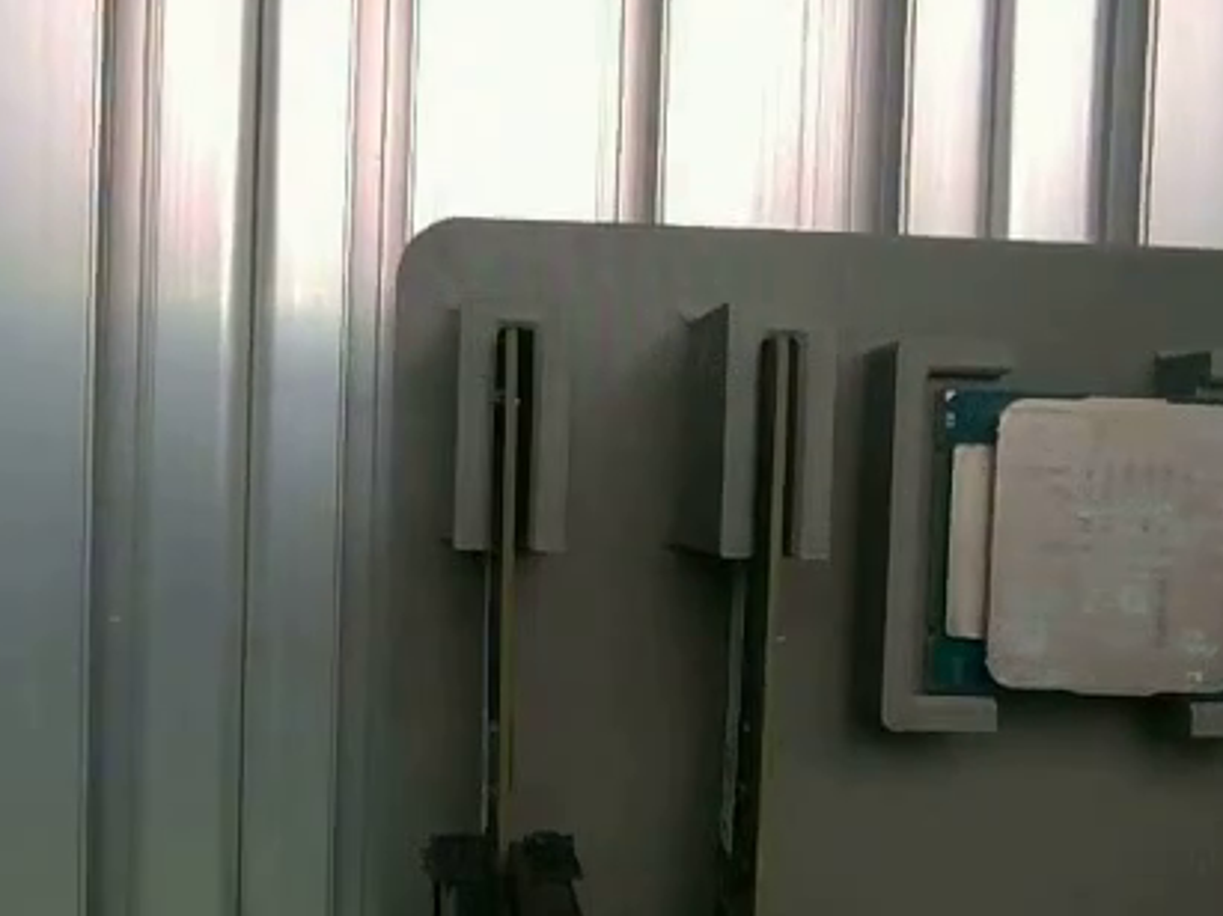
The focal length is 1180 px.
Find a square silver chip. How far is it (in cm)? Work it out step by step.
Pixel: (1117, 551)
Opposite edges: (1111, 695), (1123, 401)
Size in pixels = √((1123 - 1111)² + (695 - 401)²) = 294 px
Physical size ≈ 4.3 cm
Depth = focal length · physical size / size in pixels = 1180 · 4.3 / 294 = 17.3 cm
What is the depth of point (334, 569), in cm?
18.9
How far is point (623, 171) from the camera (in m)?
0.187
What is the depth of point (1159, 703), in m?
0.182
